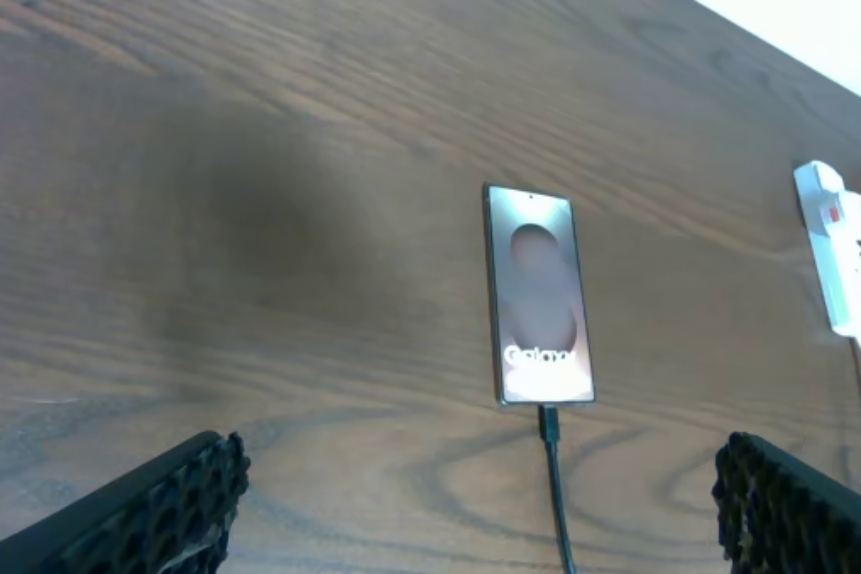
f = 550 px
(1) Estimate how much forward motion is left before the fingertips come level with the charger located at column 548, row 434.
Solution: I'd say 212 millimetres.
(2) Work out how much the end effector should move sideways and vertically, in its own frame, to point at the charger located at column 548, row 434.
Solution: You'd move 45 millimetres right and 188 millimetres down.
